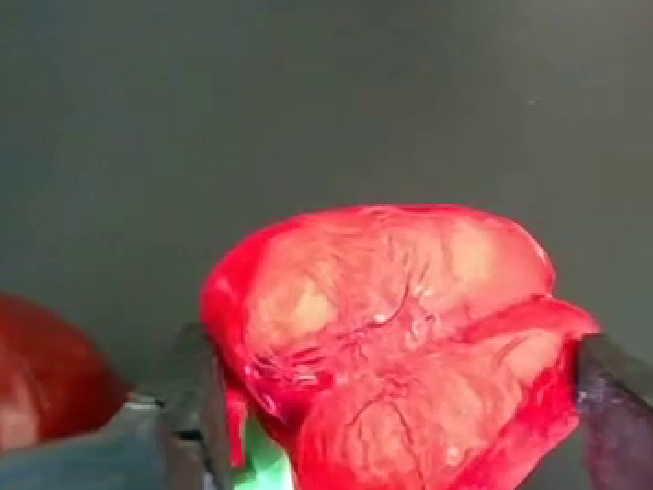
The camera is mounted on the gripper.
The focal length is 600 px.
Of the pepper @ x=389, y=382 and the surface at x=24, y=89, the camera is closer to the pepper @ x=389, y=382.
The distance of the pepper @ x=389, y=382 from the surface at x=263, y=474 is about 2.8 centimetres.
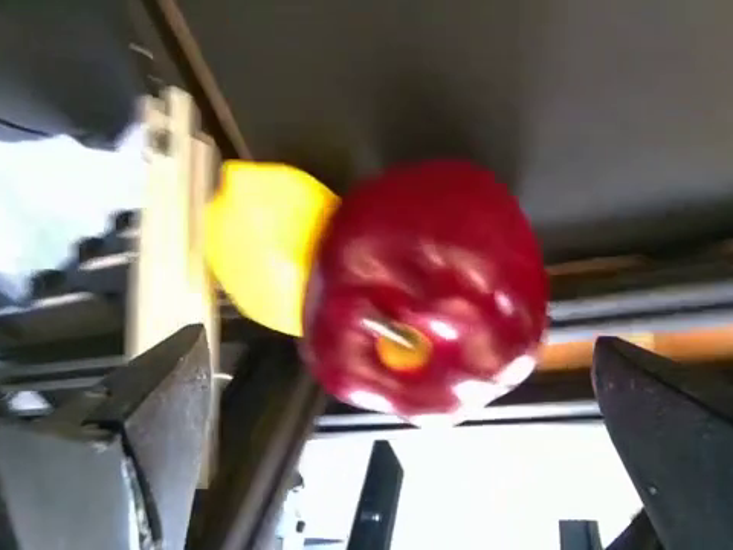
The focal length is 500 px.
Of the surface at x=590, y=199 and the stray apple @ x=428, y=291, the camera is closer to the stray apple @ x=428, y=291.
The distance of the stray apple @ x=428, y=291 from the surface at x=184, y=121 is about 11.3 centimetres.
